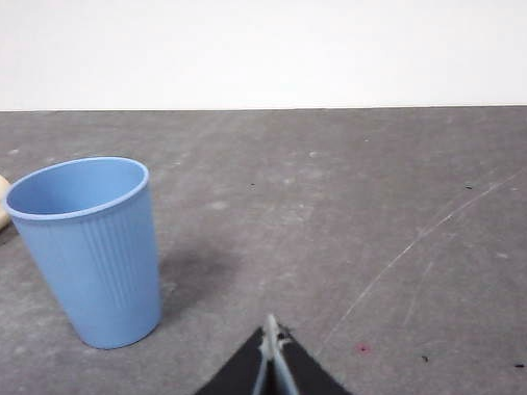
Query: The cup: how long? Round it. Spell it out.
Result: Five inches
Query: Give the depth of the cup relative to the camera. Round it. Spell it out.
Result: Ten inches
